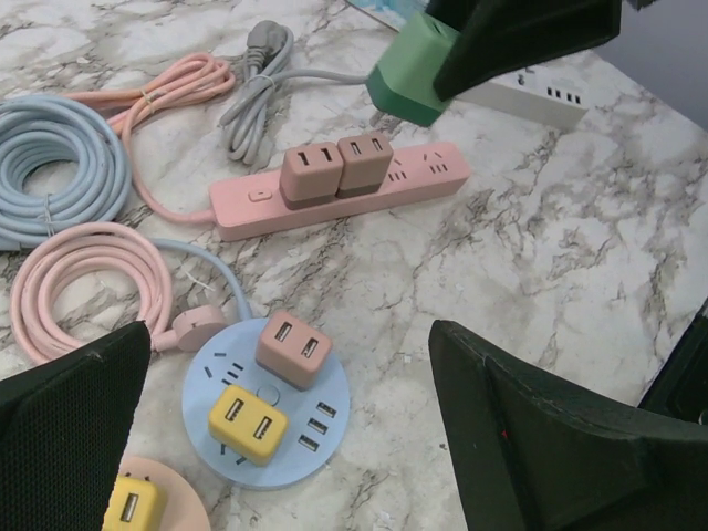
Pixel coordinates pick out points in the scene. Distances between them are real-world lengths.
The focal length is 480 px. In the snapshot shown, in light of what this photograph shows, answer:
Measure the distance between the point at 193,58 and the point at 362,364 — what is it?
32.3 centimetres

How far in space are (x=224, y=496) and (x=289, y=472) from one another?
4.9cm

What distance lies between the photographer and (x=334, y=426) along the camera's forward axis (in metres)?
0.303

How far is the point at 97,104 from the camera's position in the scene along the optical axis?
15.50 inches

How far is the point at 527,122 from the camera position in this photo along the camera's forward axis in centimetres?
53.2

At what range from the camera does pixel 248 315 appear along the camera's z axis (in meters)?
0.334

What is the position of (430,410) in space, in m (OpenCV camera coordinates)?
(0.055, 0.106, 0.354)

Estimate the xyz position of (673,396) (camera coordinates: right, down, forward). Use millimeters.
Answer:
(255, 106, 404)

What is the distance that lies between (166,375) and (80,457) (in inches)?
9.27

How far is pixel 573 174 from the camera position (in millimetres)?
509

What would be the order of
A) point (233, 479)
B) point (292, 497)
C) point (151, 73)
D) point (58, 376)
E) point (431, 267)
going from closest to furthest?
point (58, 376) < point (233, 479) < point (292, 497) < point (431, 267) < point (151, 73)

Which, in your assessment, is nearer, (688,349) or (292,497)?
(292,497)

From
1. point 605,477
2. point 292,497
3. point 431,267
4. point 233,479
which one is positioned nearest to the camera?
point 605,477

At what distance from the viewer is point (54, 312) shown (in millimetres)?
320

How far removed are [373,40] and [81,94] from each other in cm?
31.6

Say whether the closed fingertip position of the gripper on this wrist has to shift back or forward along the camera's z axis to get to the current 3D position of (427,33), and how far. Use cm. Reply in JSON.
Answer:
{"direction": "forward", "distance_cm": 7.9}

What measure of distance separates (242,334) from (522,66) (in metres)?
0.225

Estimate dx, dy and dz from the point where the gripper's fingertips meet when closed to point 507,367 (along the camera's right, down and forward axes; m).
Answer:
(0.053, 0.002, -0.043)

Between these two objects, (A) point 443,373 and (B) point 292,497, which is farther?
(B) point 292,497

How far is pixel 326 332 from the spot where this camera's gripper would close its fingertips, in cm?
21.8

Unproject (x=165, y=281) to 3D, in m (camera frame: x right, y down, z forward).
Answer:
(-0.130, 0.011, 0.320)

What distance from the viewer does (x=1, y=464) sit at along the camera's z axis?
0.071 meters

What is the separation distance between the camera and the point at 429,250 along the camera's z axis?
16.61 inches

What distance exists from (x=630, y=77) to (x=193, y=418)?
679mm

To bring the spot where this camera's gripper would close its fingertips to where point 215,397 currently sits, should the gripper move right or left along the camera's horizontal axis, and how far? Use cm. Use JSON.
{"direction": "left", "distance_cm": 6.7}

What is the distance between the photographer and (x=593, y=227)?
47.9 cm

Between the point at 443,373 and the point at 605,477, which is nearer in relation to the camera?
the point at 605,477
